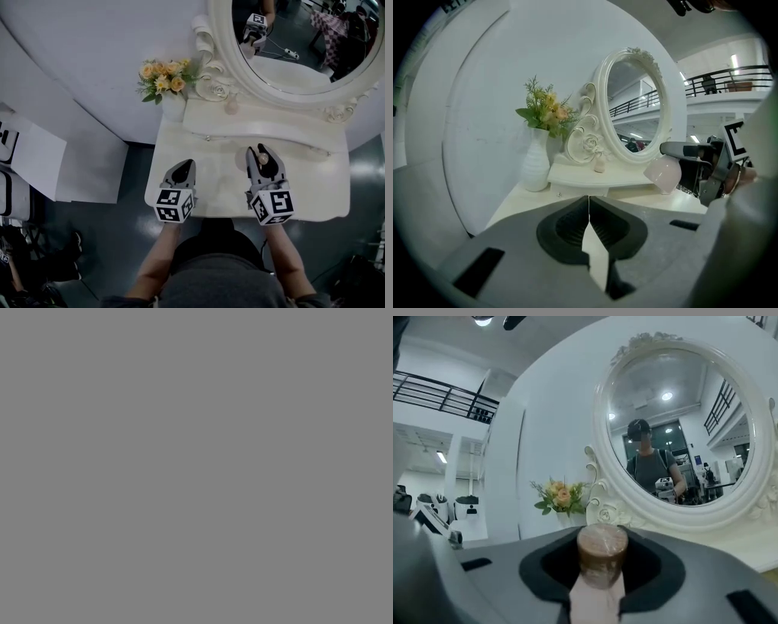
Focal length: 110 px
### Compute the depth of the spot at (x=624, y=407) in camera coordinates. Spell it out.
Thirty-seven centimetres

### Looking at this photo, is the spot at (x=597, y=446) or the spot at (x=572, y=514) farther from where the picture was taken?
The spot at (x=572, y=514)

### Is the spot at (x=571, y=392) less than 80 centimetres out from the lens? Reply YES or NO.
YES

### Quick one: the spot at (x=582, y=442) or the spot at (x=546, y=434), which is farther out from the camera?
The spot at (x=546, y=434)

